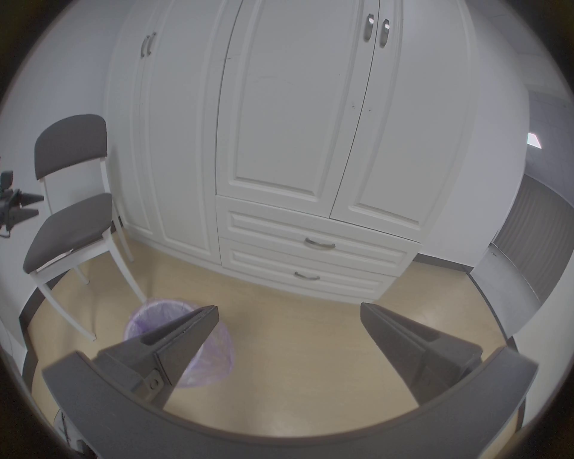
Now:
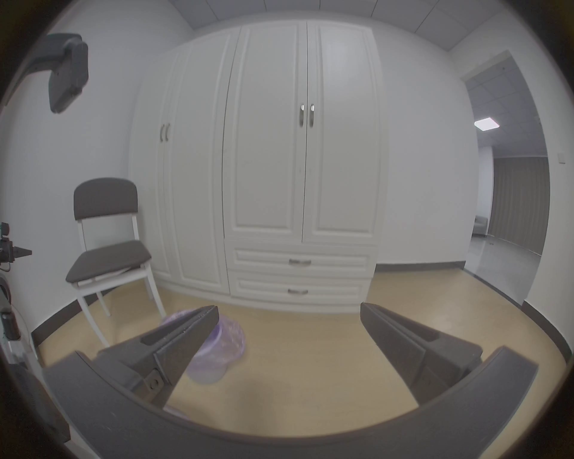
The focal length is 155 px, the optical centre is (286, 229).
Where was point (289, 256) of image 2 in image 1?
[306, 234]
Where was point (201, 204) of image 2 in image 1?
[185, 141]
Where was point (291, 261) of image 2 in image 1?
[307, 240]
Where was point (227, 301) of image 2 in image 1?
[216, 270]
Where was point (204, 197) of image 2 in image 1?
[189, 131]
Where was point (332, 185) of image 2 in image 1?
[396, 144]
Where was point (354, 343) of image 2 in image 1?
[358, 345]
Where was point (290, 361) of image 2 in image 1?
[286, 361]
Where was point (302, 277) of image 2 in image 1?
[318, 261]
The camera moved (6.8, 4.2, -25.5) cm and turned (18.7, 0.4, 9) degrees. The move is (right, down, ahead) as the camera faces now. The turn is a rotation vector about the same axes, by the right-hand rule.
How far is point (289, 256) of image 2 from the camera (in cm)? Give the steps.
In image 1: (306, 234)
Lens distortion: small
Corrected for the turn = (306, 234) rotated by (-18.7, -0.4, -9) degrees = (311, 283)
Parallax in y = 283 - 256 = 27 px
Pixels from centre = 283 - 229 = 54 px
Depth = (focal length * move down - pixels from centre * move ahead) / parallax = (155 * 4.2 - 54 * (-25.5)) / 27 = (651 - (-1377)) / 27 = 2028 / 27 = 75.1 cm
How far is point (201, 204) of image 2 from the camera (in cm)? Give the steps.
In image 1: (185, 141)
Lens distortion: too large to triangulate
Depth: about 74.0 cm
